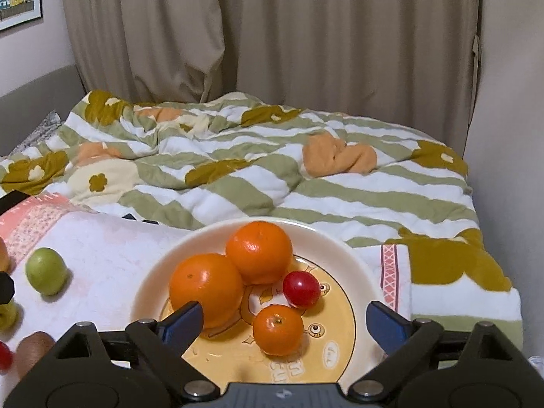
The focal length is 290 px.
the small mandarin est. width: 1.4 in
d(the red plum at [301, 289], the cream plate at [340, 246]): 2.2 in
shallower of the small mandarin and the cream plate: the small mandarin
